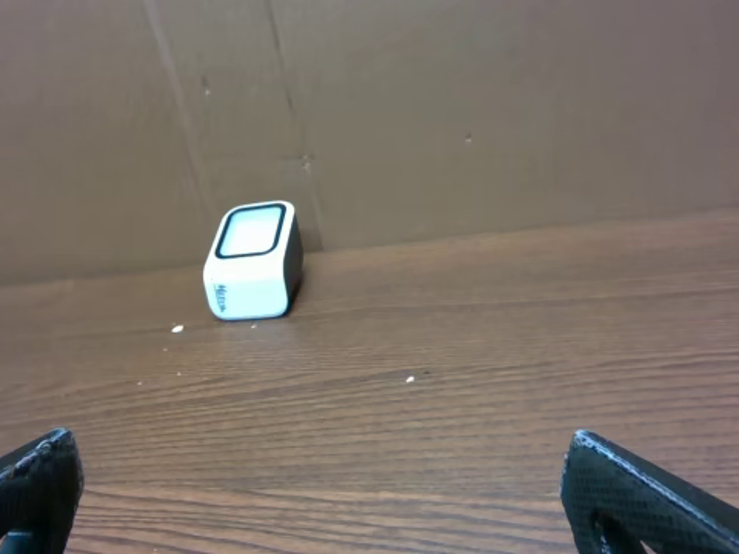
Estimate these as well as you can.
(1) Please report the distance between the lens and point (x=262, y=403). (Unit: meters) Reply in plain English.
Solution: I'd estimate 0.398 meters.
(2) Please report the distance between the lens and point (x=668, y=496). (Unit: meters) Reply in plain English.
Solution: I'd estimate 0.072 meters.
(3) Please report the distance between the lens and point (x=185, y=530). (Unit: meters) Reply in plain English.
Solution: I'd estimate 0.299 meters.
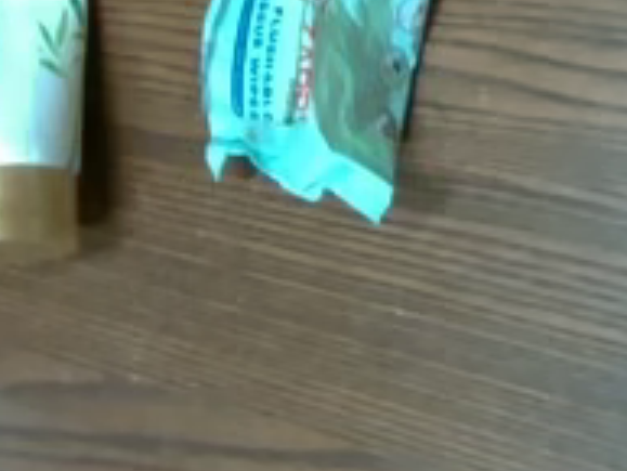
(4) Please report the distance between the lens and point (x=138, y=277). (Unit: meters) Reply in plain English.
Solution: I'd estimate 0.390 meters.
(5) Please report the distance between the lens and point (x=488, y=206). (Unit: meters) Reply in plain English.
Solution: I'd estimate 0.314 meters.
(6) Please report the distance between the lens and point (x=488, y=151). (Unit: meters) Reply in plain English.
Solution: I'd estimate 0.313 meters.
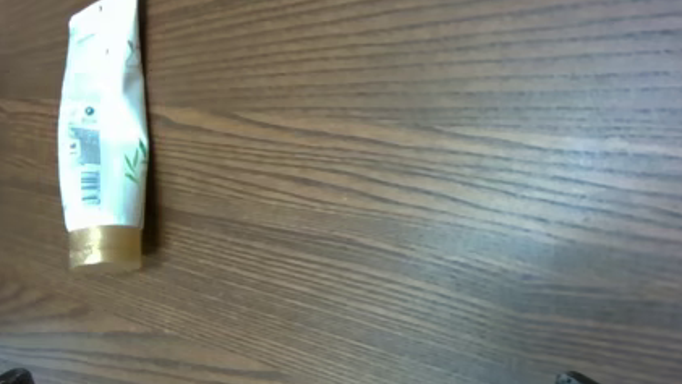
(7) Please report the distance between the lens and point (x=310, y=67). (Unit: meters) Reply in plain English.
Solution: I'd estimate 0.337 meters.
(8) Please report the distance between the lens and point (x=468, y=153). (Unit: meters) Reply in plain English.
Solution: I'd estimate 0.296 meters.
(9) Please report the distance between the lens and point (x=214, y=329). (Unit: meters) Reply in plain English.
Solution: I'd estimate 0.353 meters.
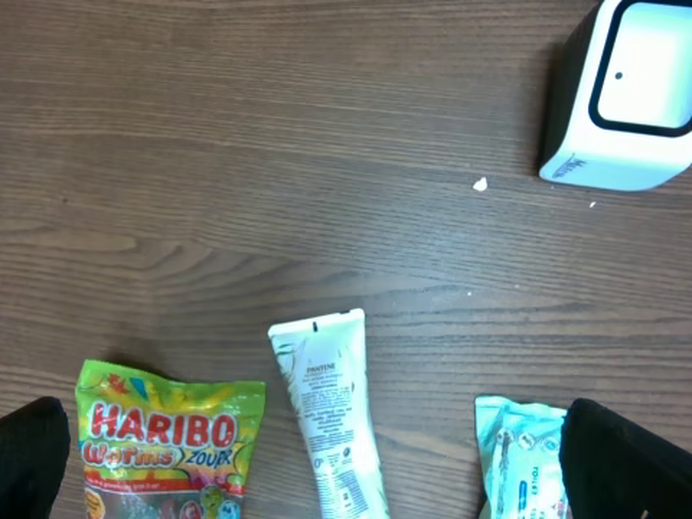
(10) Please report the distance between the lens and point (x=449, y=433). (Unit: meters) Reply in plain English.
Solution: I'd estimate 0.376 meters.
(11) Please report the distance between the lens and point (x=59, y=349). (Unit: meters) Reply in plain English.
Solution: I'd estimate 0.374 meters.
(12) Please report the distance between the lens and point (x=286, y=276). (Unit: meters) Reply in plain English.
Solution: I'd estimate 0.384 meters.
